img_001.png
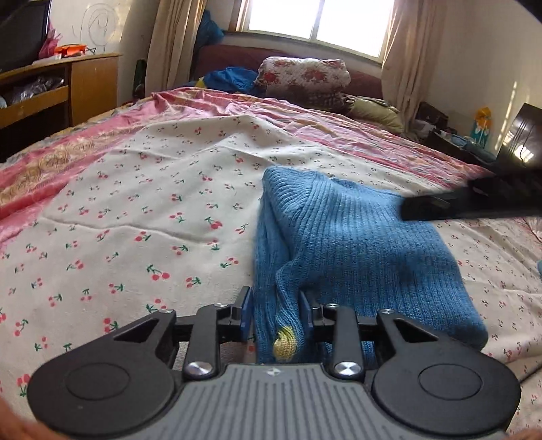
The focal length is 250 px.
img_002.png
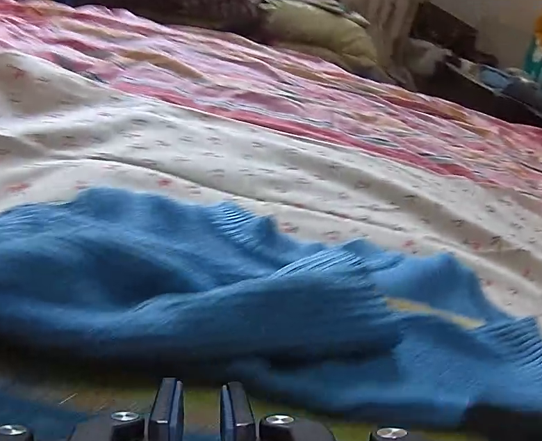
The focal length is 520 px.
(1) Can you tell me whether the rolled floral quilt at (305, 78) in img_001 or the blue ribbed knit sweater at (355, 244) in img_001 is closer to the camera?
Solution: the blue ribbed knit sweater
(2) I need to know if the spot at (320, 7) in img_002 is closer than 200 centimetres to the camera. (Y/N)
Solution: Y
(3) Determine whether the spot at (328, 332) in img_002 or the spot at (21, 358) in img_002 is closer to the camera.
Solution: the spot at (21, 358) in img_002
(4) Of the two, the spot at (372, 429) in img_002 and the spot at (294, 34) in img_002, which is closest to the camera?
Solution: the spot at (372, 429) in img_002
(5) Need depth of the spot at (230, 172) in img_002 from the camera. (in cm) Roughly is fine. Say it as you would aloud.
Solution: forty-five centimetres
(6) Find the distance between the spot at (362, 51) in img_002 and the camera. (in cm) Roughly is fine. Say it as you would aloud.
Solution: one hundred sixty-six centimetres
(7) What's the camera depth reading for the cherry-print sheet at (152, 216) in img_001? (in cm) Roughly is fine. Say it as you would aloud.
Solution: twenty-two centimetres
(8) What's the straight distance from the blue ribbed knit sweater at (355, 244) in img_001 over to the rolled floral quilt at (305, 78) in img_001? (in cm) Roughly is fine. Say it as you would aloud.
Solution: one hundred fifty-six centimetres
